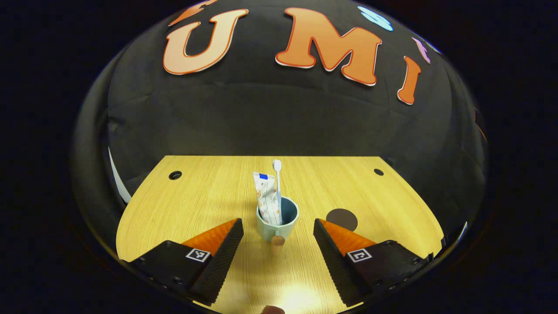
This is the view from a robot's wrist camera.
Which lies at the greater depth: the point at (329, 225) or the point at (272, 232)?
point at (272, 232)
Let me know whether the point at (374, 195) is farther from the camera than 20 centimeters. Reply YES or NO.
YES.
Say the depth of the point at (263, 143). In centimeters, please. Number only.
56.2
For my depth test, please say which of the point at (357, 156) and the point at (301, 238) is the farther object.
point at (357, 156)
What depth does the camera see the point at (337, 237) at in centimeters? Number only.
10.1
